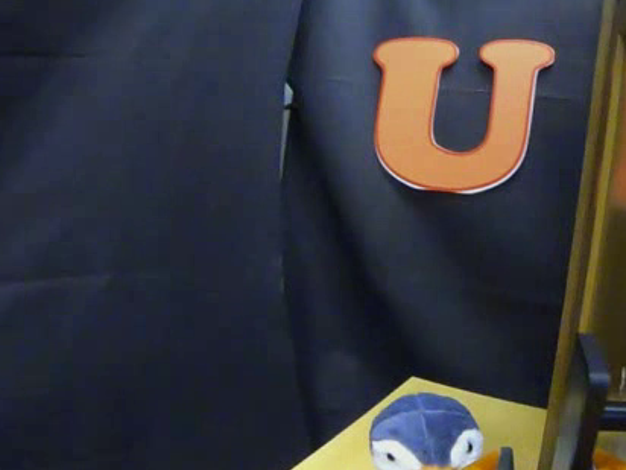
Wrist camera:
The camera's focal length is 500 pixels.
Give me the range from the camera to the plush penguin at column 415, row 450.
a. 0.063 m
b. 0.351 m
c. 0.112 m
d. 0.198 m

b

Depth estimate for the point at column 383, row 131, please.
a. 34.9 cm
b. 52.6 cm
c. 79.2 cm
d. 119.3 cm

c

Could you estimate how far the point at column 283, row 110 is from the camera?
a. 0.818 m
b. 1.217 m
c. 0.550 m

a

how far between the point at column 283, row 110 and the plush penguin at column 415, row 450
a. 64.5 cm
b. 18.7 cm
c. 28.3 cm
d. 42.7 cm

a

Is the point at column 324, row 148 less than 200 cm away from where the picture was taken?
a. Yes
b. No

a

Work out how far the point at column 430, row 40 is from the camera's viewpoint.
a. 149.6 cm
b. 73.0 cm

b

